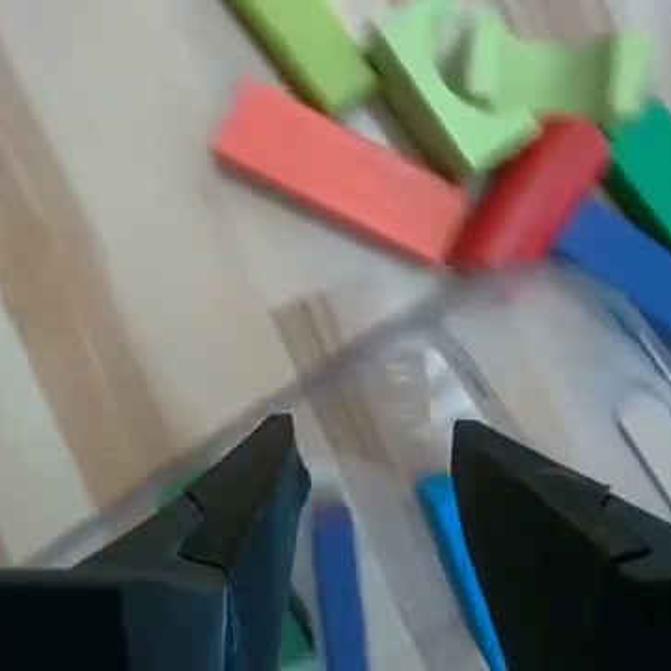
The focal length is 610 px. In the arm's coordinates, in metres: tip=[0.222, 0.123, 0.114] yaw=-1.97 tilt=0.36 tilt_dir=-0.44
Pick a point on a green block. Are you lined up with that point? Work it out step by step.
Green block: at (670, 192)
Going straight down, the gripper lands at: (345, 385)
Offset right in the picture ~ 0.117 m
Offset up in the picture ~ 0.072 m
Picture right, in the arm's axes = (cos(yaw), sin(yaw)) = (cos(-1.97), sin(-1.97)) = (-0.389, -0.921)
Picture up, in the arm's axes = (-sin(yaw), cos(yaw)) = (0.921, -0.389)
Move = offset right * picture right + offset up * picture up = 0.117 * (-0.389, -0.921) + 0.072 * (0.921, -0.389) = (0.021, -0.136) m
Target = tip + move = (0.222, 0.123) + (0.021, -0.136) = (0.243, -0.013) m
Length of the move = sqrt(0.021**2 + (-0.136)**2) = 0.138 m
Lined up (within 0.02 m)? 0.138 >= 0.02, so no
